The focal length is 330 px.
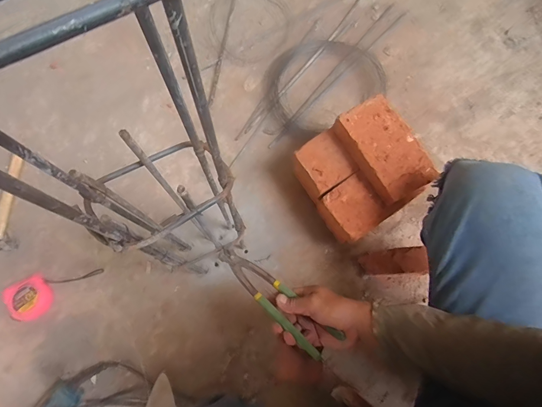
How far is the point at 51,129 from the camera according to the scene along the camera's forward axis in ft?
2.73

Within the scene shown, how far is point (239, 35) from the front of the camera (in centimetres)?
89.4

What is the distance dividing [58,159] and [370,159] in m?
0.75

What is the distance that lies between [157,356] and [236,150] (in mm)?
506

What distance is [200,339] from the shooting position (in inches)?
27.51

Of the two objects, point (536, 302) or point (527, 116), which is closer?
point (536, 302)

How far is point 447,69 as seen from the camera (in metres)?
0.91

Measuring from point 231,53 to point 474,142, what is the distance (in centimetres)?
67.3

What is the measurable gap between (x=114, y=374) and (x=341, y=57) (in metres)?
0.93

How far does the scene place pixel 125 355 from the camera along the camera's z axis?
0.68 metres

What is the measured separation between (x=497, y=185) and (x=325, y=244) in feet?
1.25

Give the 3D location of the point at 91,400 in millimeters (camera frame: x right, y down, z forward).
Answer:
(-370, 405, 648)

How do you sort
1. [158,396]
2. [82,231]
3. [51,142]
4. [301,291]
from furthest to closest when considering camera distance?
[51,142] → [82,231] → [158,396] → [301,291]

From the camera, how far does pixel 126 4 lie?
117 mm

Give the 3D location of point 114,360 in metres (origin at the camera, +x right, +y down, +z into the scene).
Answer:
(-0.334, 0.335, 0.674)

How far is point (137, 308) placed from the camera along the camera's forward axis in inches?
28.23

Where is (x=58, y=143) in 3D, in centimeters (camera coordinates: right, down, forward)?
(-55.5, -15.5, 81.3)

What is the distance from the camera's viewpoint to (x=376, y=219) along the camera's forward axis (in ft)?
2.14

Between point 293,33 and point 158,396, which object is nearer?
point 158,396

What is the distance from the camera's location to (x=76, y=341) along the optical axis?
2.228ft

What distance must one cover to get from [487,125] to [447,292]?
0.60 meters

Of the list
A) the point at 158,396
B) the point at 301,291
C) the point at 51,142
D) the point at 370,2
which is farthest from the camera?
the point at 370,2

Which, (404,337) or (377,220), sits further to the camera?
(377,220)
